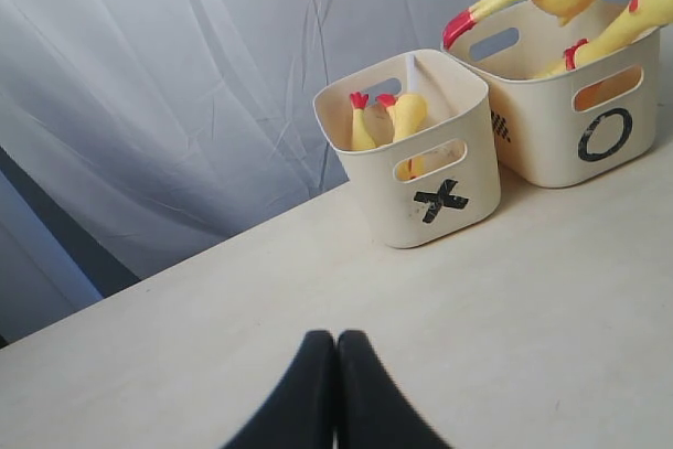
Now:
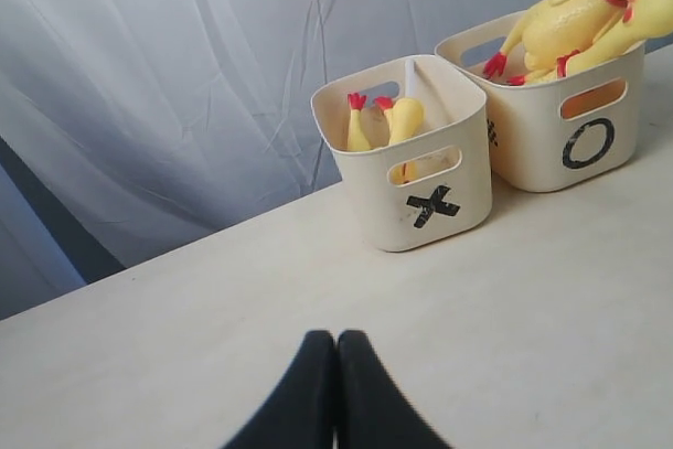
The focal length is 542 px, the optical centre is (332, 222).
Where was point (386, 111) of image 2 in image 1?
[389, 109]
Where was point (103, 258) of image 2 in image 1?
[118, 272]
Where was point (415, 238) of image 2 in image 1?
[424, 234]
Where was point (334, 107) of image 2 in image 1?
[337, 108]
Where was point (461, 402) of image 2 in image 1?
[480, 396]
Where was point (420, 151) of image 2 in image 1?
[425, 146]
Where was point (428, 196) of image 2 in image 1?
[436, 191]
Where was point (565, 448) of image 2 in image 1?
[588, 437]
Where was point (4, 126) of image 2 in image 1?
[14, 147]
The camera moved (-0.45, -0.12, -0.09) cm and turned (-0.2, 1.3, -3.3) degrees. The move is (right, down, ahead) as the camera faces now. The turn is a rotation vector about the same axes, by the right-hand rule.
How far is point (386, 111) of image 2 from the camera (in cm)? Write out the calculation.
In image 1: (389, 109)
Lens distortion: small
Corrected for the turn = (389, 109) rotated by (0.2, -1.3, 3.3) degrees = (383, 110)
Disparity in x = 383 - 386 = -3 px, too small to triangulate
Depth by eye ≈ 73.8 cm
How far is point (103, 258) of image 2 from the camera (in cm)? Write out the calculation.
In image 1: (118, 272)
Lens distortion: small
Corrected for the turn = (118, 272) rotated by (0.2, -1.3, 3.3) degrees = (101, 258)
Disparity in x = 101 - 103 = -2 px, too small to triangulate
Depth by eye ≈ 108.8 cm
